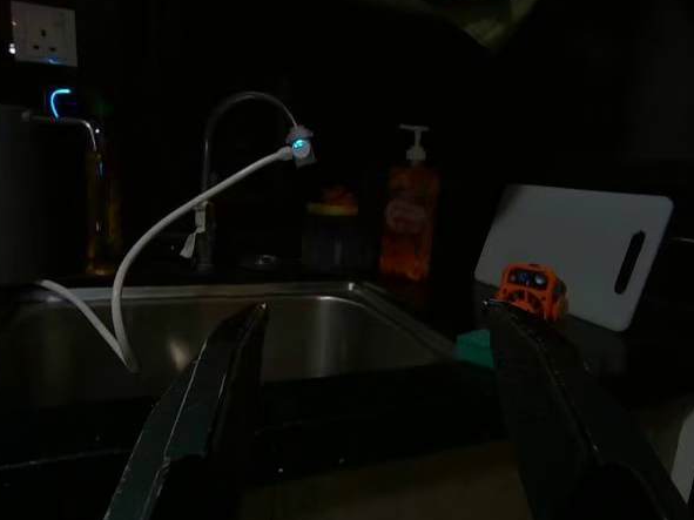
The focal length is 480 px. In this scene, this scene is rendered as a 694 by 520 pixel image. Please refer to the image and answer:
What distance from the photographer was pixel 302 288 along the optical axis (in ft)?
2.80

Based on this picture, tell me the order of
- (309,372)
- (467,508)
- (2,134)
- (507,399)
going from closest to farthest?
(507,399) → (467,508) → (2,134) → (309,372)

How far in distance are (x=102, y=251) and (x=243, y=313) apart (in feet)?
2.43

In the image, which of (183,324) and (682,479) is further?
(183,324)

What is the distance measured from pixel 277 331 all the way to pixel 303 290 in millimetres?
85

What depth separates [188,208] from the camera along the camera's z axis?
26.66 inches

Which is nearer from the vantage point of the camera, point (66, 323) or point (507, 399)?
point (507, 399)

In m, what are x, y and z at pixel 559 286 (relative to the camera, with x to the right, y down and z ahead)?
(0.236, 0.029, 0.539)

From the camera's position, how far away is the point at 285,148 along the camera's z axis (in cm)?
71.9

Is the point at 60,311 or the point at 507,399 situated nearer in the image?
the point at 507,399

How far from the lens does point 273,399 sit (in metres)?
0.40

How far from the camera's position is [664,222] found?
0.65m

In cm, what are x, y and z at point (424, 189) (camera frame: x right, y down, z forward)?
(13.3, -12.5, 83.3)

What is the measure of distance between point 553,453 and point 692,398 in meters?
0.66

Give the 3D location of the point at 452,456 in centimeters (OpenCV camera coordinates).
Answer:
(10.3, 19.2, 47.6)

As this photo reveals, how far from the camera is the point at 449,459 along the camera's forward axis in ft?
1.56

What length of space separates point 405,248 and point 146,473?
0.81 metres

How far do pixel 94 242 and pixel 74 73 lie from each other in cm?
26.7

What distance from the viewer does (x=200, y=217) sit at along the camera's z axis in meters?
0.79

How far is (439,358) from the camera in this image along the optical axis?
0.62 m

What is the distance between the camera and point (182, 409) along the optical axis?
0.07 m

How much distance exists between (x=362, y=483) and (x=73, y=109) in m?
0.69

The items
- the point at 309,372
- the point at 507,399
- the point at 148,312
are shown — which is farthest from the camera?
the point at 309,372
